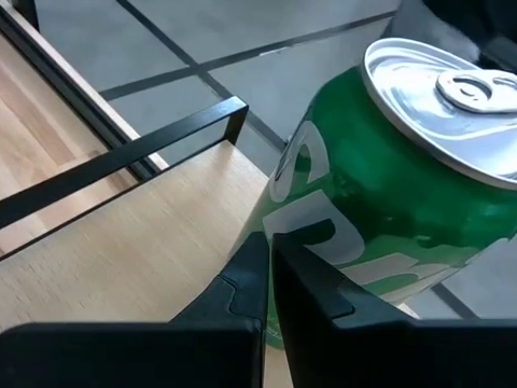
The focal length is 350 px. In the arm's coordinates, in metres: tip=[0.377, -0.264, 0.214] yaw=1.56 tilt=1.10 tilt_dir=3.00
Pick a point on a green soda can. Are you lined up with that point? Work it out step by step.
Green soda can: at (407, 205)
Spot straight below the gripper: below the picture
Offset right in the picture ≈ 0.020 m
Offset up in the picture ≈ -0.006 m (measured in the arm's xy plane; from this camera angle, the point appears above the landing spot)
Picture right, in the arm's axes = (cos(yaw), sin(yaw)) = (cos(1.56), sin(1.56)) = (0.011, 1.000)
Picture up, in the arm's axes = (-sin(yaw), cos(yaw)) = (-1.000, 0.011)
Move = offset right × picture right + offset up × picture up = 0.020 × (0.011, 1.000) + (-0.006) × (-1.000, 0.011) = (0.006, 0.020) m
Target = tip + move = (0.377, -0.264) + (0.006, 0.020) = (0.383, -0.244) m
Distance to move = √(0.006² + 0.020²) = 0.021 m
Lined up (within 0.02 m)? 0.021 ≥ 0.02, so no
